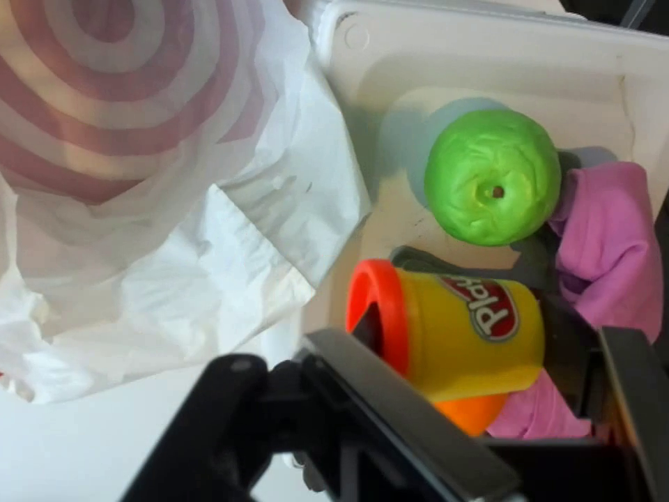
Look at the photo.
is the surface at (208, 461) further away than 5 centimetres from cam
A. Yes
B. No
A
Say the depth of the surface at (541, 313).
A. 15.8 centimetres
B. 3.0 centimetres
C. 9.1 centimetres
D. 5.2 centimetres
A
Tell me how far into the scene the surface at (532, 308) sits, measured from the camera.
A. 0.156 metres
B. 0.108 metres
A
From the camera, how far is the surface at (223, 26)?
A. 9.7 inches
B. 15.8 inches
B
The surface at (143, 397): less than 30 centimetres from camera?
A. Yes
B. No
B
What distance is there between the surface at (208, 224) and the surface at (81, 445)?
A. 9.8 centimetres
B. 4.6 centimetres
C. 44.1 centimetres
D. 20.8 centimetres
C
